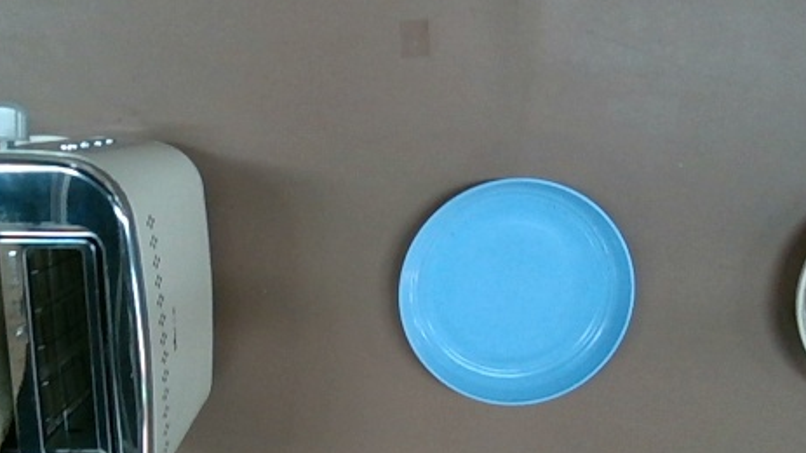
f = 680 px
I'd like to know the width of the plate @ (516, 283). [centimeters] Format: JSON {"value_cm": 19.9}
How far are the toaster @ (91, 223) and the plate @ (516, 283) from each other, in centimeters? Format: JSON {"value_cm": 34.9}
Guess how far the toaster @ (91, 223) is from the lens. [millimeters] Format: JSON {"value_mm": 399}
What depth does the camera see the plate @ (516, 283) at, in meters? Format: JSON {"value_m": 0.583}
